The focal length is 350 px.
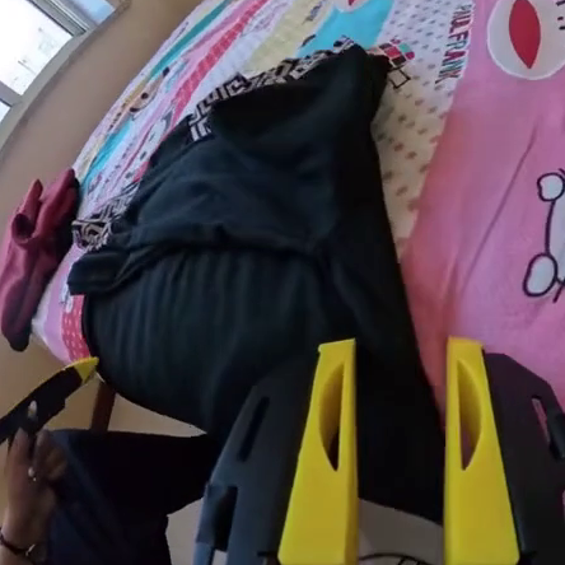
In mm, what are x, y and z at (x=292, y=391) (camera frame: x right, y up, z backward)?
(2, -29, -95)

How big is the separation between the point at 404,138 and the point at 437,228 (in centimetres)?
10.0

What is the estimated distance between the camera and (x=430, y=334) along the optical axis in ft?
0.53

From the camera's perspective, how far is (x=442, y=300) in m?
0.17

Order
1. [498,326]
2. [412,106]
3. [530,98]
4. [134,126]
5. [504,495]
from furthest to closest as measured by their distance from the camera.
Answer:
[134,126] > [412,106] > [530,98] > [498,326] > [504,495]

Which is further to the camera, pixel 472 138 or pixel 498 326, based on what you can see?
pixel 472 138

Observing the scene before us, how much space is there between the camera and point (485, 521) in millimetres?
49

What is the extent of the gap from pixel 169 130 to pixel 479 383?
62.1cm

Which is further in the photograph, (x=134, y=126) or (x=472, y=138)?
(x=134, y=126)

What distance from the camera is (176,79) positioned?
75.6 cm

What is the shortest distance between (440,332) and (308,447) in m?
0.11

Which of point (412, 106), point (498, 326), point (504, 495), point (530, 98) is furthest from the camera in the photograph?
point (412, 106)

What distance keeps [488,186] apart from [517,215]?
30 mm

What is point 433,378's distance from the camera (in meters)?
0.15

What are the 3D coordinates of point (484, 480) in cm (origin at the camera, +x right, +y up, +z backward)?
(4.0, -4.1, -5.7)

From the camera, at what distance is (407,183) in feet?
0.73

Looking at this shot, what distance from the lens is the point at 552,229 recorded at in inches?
5.52

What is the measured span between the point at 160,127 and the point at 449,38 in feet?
1.64

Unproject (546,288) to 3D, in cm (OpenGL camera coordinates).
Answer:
(11.7, 0.2, -13.1)

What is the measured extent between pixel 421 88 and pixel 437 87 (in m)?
0.01

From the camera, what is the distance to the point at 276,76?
40.5 cm

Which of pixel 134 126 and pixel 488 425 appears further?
pixel 134 126

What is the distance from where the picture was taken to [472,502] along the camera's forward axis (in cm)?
5.3
